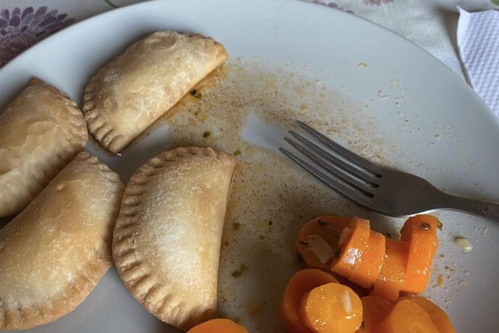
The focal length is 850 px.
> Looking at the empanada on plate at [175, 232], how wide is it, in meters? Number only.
0.053
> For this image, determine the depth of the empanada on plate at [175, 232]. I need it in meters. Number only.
0.429
